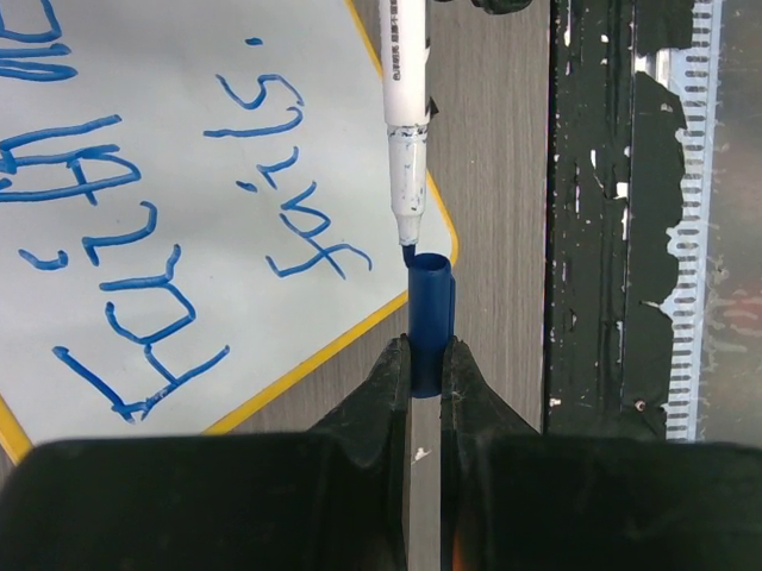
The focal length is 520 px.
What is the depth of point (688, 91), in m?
0.395
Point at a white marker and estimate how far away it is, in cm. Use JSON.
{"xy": [405, 62], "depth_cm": 10.2}
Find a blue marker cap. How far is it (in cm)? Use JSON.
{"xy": [430, 276], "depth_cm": 12.7}
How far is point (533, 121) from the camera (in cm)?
39.2
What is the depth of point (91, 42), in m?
0.211
